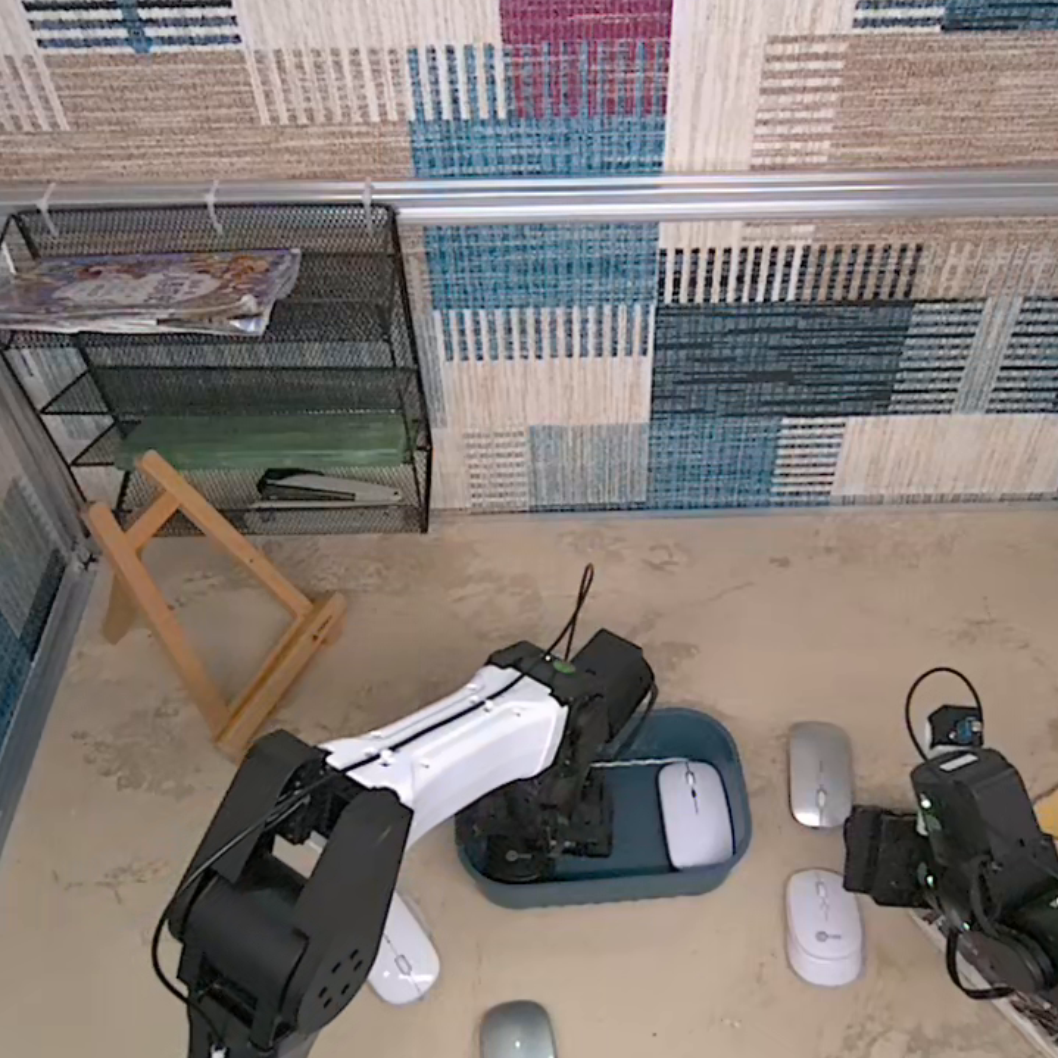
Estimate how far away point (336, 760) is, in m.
0.578
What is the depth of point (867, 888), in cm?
81.8
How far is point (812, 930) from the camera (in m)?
0.902
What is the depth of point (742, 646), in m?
1.120
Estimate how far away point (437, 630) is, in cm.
113.5
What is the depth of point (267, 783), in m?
0.565
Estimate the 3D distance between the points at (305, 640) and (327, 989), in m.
0.551
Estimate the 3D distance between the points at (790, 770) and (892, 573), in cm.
29.3
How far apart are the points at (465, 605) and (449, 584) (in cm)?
3.2
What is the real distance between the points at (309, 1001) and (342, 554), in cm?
71.6
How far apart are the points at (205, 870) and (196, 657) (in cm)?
43.5
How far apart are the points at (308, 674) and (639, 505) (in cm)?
41.8
